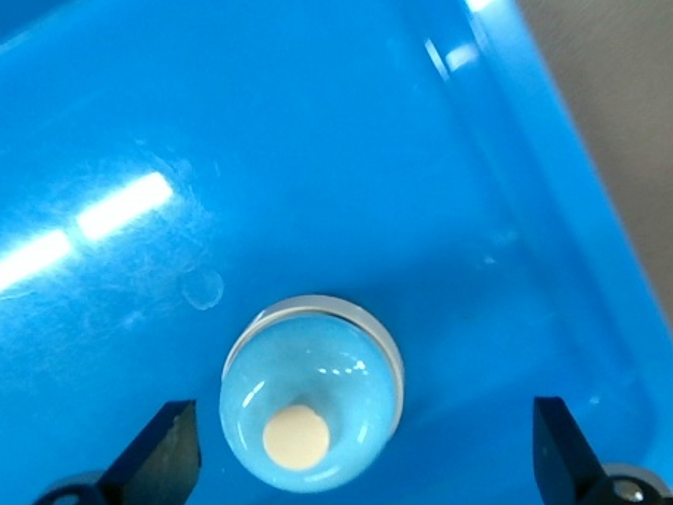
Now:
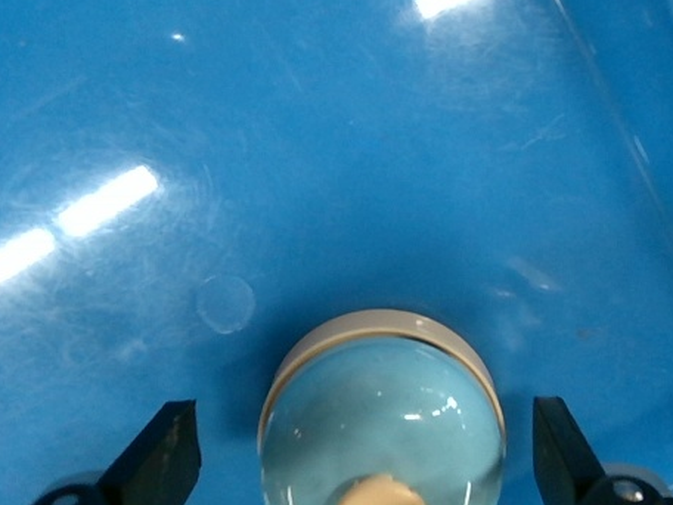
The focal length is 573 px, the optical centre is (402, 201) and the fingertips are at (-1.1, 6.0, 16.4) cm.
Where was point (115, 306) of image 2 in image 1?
[123, 287]
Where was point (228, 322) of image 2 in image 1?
[203, 301]
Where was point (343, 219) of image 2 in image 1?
[290, 227]
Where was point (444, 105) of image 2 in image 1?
[366, 146]
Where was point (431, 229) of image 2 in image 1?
[355, 236]
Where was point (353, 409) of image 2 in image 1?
[286, 362]
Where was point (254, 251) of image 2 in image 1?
[224, 249]
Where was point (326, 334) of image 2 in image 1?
[274, 310]
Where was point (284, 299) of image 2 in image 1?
[246, 285]
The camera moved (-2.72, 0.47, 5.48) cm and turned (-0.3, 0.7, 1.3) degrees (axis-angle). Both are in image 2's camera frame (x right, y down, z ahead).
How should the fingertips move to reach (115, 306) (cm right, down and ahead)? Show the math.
Match in image 1: (123, 287)
Lens distortion: small
Without the rotation = (123, 287) rotated by (0.3, -0.7, -1.3) degrees = (117, 291)
Parallax in y = 291 − 306 = -15 px
Pixels from centre = 291 − 201 = 90 px
Depth = (focal length × move down − pixels from centre × move ahead) / parallax = (573 × 0.47 − 90 × 5.48) / (-15) = (269.31 − 493.2) / (-15) = -223.89 / (-15) = 14.9 cm
Right of the camera = (x − centre x) × depth / focal length = (115 − 402) × 14.9 / 573 = -7.5 cm
Down from the camera = (y − centre y) × depth / focal length = (306 − 201) × 14.9 / 573 = 2.7 cm
Offset = (right, down, depth) − fingertips = (-7.5, 2.7, 14.9) − (-1.1, 6.0, 16.4) = (-6.4, -3.3, -1.5) cm
If I closed now, would that point be between the fingertips? no
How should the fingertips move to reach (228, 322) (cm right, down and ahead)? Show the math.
Match in image 1: (203, 301)
Lens distortion: small
Without the rotation = (203, 301) rotated by (0.3, -0.7, -1.3) degrees = (198, 303)
Parallax in x = 198 − 228 = -30 px
Pixels from centre = 198 − 402 = -204 px
Depth = (focal length × move right − pixels from centre × move ahead) / parallax = (573 × (-2.72) − (-204) × 5.48) / (-30) = (-1558.56 − (-1117.92)) / (-30) = -440.64 / (-30) = 14.7 cm
Right of the camera = (x − centre x) × depth / focal length = (228 − 402) × 14.7 / 573 = -4.5 cm
Down from the camera = (y − centre y) × depth / focal length = (322 − 201) × 14.7 / 573 = 3.1 cm
Offset = (right, down, depth) − fingertips = (-4.5, 3.1, 14.7) − (-1.1, 6.0, 16.4) = (-3.4, -2.9, -1.7) cm
If I closed now, would that point be between the fingertips? no
